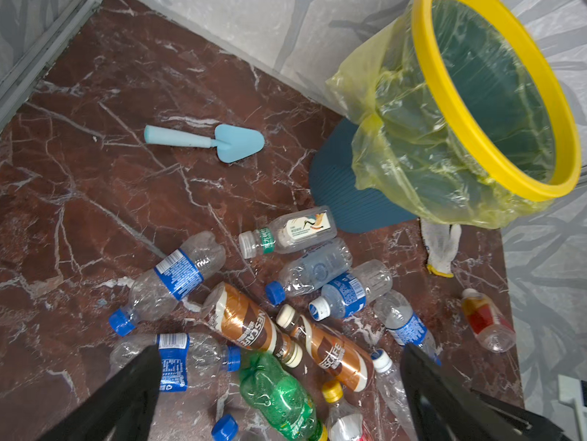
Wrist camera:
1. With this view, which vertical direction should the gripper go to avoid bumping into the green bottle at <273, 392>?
Up.
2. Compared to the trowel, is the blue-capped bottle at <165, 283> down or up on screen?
Down.
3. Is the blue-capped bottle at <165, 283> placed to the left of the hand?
Yes.
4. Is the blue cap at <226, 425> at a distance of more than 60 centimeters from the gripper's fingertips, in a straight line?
No.
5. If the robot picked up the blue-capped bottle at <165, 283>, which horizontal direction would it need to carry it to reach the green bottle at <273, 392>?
Right.
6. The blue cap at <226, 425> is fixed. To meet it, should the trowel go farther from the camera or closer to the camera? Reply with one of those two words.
Closer.
